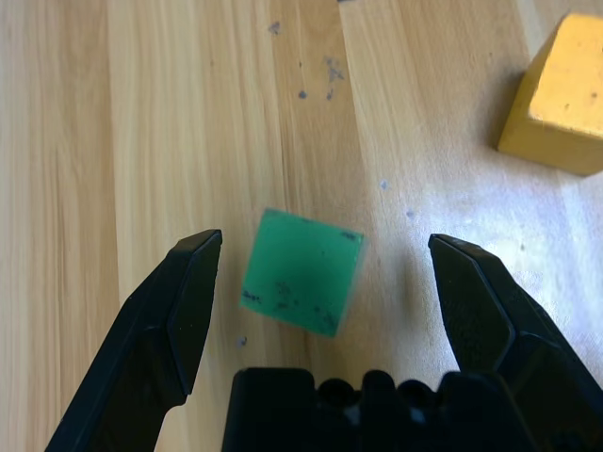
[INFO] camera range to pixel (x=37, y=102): 227 millimeters
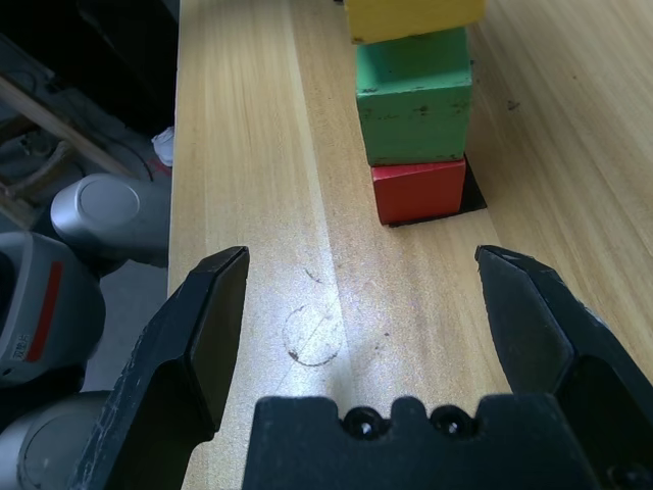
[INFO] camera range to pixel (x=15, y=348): 304 millimeters
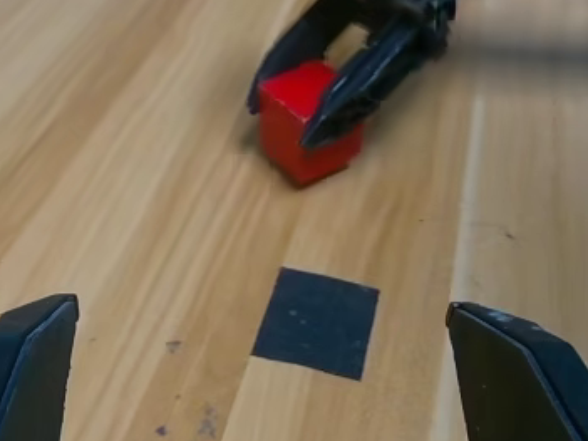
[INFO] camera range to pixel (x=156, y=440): 254 millimeters
